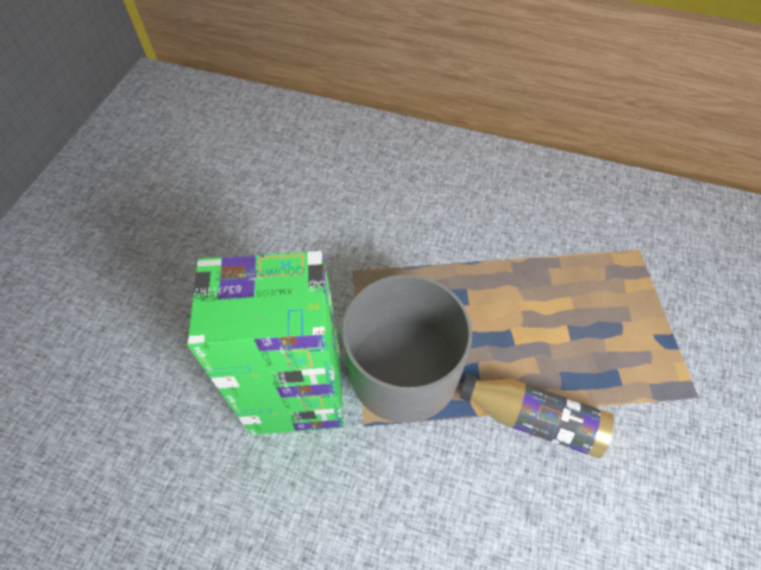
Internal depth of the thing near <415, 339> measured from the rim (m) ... 0.110 m
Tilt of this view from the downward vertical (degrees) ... 31°
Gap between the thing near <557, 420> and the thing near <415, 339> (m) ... 0.006 m
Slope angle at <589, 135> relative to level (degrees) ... 90°
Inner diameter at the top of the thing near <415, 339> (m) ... 0.136 m
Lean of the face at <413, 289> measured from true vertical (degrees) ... 1°
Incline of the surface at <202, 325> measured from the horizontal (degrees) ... 0°
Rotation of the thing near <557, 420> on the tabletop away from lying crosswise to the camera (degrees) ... 21°
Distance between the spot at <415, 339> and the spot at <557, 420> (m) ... 0.203 m
